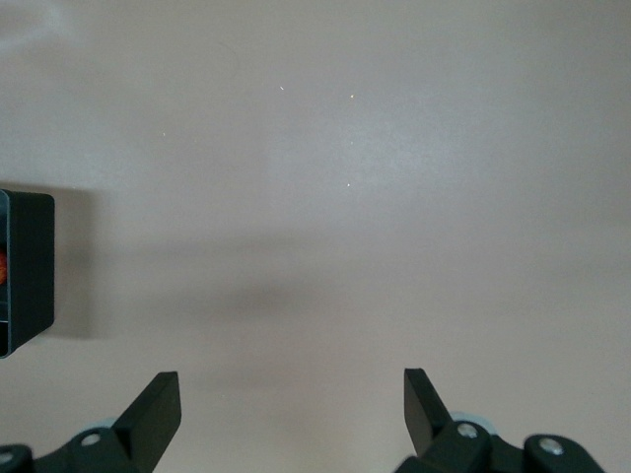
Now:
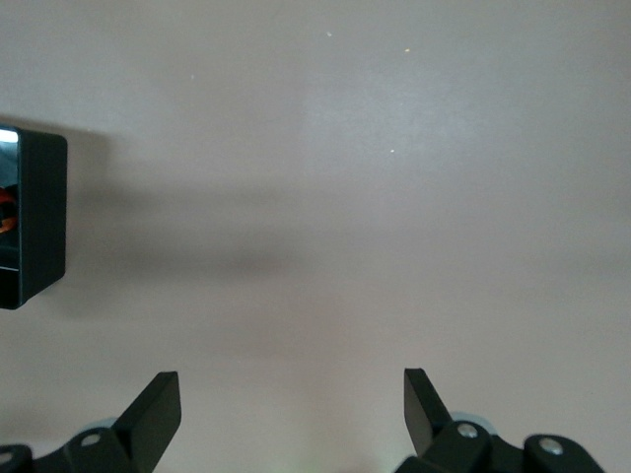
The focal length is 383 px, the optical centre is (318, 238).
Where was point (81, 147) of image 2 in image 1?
[67, 203]
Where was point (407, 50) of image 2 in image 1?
[352, 96]
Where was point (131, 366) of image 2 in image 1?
[120, 408]
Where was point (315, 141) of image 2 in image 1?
[277, 182]
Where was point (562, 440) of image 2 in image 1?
on the gripper
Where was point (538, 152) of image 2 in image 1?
[481, 175]
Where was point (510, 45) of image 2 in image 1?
[442, 85]
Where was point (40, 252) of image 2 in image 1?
[29, 303]
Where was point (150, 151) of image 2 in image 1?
[129, 202]
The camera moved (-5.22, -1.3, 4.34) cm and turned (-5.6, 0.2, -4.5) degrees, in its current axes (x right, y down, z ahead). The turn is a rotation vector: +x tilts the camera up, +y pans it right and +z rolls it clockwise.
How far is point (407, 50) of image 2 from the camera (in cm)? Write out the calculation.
Same point in image 1: (352, 96)
Lens distortion: small
Without the rotation = (352, 96) rotated by (5.6, -0.2, 4.5) degrees = (365, 55)
Disparity in x = 365 − 407 = -42 px
Pixels from centre = 365 − 318 = 47 px
Depth = (focal length × move right − pixels from centre × move ahead) / disparity = (383 × (-5.22) − 47 × 4.34) / (-42) = (-1999.26 − 203.98) / (-42) = -2203.24 / (-42) = 52.5 cm
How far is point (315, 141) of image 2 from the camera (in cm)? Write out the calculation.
Same point in image 1: (277, 182)
Lens distortion: small
Without the rotation = (277, 182) rotated by (5.6, -0.2, 4.5) degrees = (281, 140)
Disparity in x = 281 − 315 = -34 px
Pixels from centre = 281 − 318 = -37 px
Depth = (focal length × move right − pixels from centre × move ahead) / disparity = (383 × (-5.22) − (-37) × 4.34) / (-34) = (-1999.26 − (-160.58)) / (-34) = -1838.68 / (-34) = 54.1 cm
